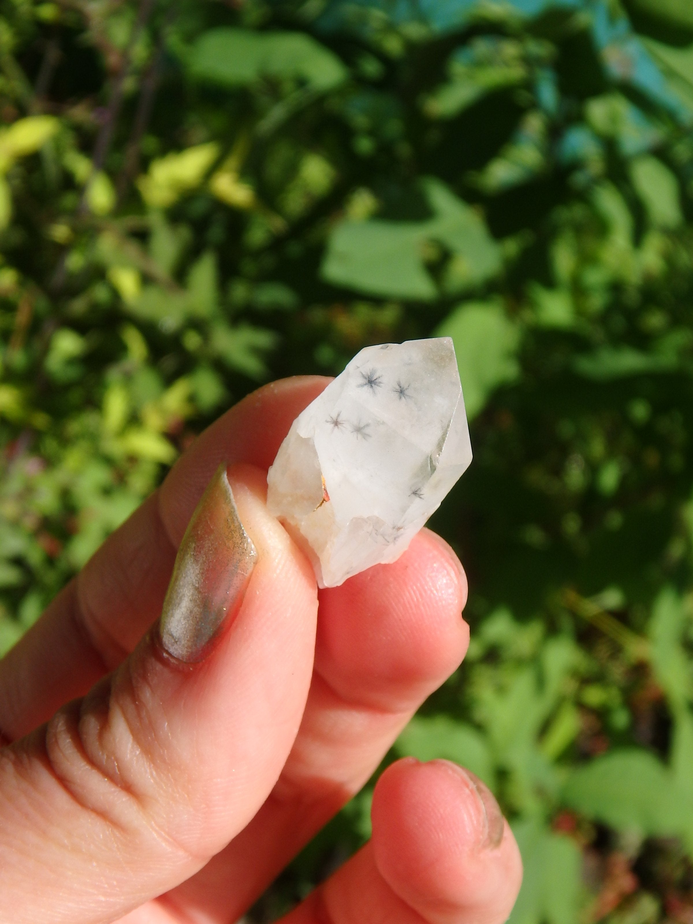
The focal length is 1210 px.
<question>Jaw opening for the green leaf at (404, 251)?</question>
<answer>5.3 centimeters.</answer>
<question>Report the longest visible dimension of the sunlit leaf at (176, 175).</question>
<answer>4.7 centimeters.</answer>
<question>To grasp the sunlit leaf at (176, 175), what opening width is needed?</question>
<answer>2.1 centimeters.</answer>
<question>What's the depth to the green leaf at (404, 251)?</question>
<answer>54.4 centimeters.</answer>
<question>Please tell me the depth of the sunlit leaf at (176, 175) as seen from the camera.</question>
<answer>61.1 centimeters.</answer>
